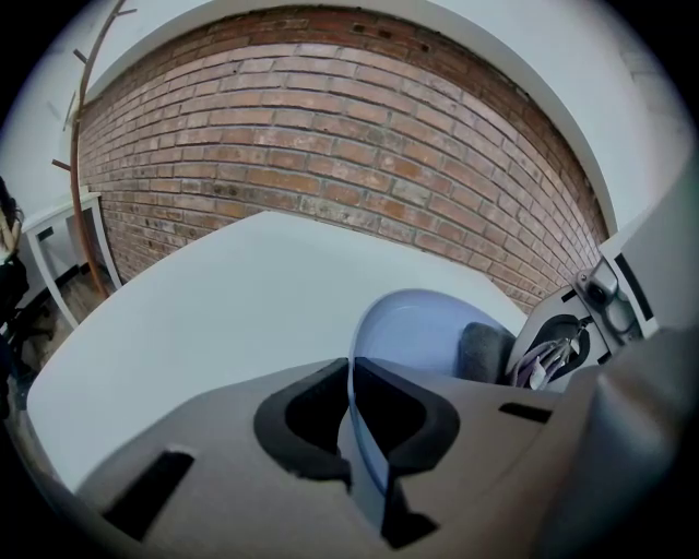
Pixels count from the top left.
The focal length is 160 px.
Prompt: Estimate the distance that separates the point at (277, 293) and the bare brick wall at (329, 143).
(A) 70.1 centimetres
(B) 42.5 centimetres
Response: B

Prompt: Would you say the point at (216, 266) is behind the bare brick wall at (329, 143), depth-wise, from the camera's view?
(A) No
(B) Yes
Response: A

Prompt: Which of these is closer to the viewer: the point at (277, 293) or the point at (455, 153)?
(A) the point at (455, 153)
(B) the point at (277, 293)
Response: B

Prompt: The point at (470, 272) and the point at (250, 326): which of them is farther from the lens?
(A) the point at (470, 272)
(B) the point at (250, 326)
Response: A

